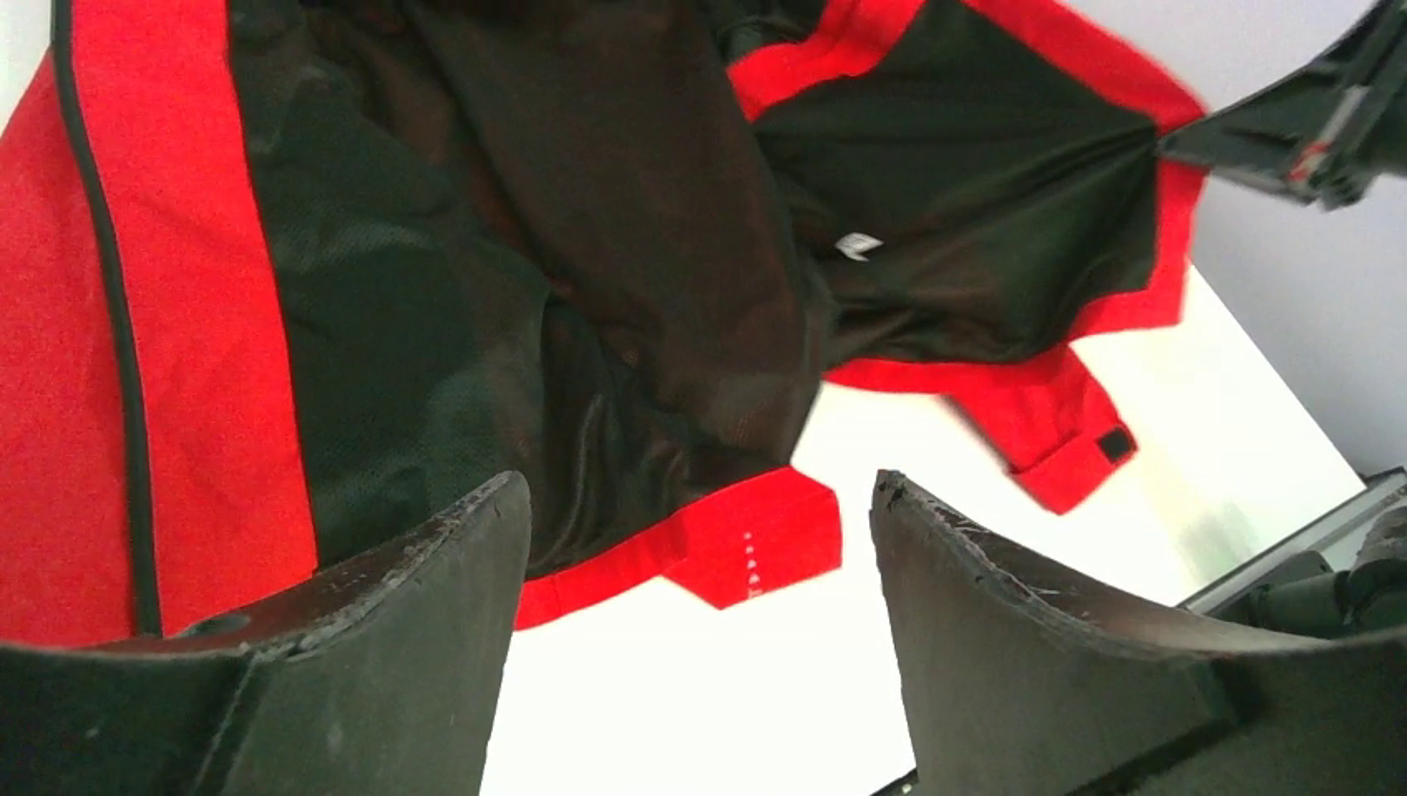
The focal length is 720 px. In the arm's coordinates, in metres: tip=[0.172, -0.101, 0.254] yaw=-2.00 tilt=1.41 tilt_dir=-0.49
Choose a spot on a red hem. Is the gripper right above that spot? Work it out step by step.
Red hem: at (747, 556)
Spot straight below the gripper: (546, 673)
Offset right in the image ~ 0.097 m
Offset up in the image ~ 0.060 m
Image right, in the arm's axes = (cos(yaw), sin(yaw)) = (cos(-2.00), sin(-2.00)) = (-0.416, -0.909)
Image up, in the arm's axes = (-sin(yaw), cos(yaw)) = (0.909, -0.416)
Move = offset right * image right + offset up * image up = 0.097 * (-0.416, -0.909) + 0.060 * (0.909, -0.416) = (0.014, -0.113) m
Goal = tip + move = (0.172, -0.101) + (0.014, -0.113) = (0.186, -0.214) m
Distance to move = sqrt(0.014**2 + (-0.113)**2) = 0.114 m
Lined up (within 0.02 m)? 0.114 >= 0.02, so no
